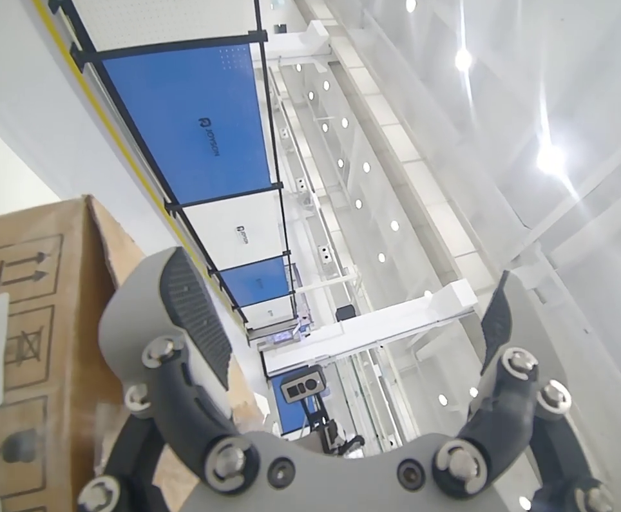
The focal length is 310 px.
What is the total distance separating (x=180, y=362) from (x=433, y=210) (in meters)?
5.913

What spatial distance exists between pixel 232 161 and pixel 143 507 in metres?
2.900

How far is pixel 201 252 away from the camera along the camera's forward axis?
3.734 meters

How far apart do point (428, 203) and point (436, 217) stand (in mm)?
318

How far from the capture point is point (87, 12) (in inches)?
66.84

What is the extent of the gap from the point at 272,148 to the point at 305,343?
4104 millimetres

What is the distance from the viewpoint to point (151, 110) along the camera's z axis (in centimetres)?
225.4

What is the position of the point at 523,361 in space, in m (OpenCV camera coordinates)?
(0.055, 0.028, 0.074)

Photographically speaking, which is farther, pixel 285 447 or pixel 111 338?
pixel 111 338

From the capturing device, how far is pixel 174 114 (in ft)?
7.574

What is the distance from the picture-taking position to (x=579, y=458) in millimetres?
62

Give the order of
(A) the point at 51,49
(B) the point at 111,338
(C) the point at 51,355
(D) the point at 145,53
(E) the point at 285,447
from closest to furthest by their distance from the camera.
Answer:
(E) the point at 285,447 → (B) the point at 111,338 → (C) the point at 51,355 → (A) the point at 51,49 → (D) the point at 145,53

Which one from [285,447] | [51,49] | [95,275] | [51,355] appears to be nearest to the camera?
[285,447]

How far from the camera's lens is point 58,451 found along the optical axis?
111mm

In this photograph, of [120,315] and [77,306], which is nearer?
[120,315]

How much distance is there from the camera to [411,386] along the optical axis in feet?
21.288

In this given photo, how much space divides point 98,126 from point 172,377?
2518mm

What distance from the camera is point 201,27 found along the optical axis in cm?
185.9

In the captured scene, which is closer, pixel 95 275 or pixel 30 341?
pixel 30 341

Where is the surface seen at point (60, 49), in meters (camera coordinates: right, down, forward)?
(-1.375, -1.125, 1.724)

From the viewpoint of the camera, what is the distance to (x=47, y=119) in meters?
1.530

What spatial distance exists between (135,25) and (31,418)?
7.719 feet

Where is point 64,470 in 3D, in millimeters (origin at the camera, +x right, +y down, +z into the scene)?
(-85, 74, 108)
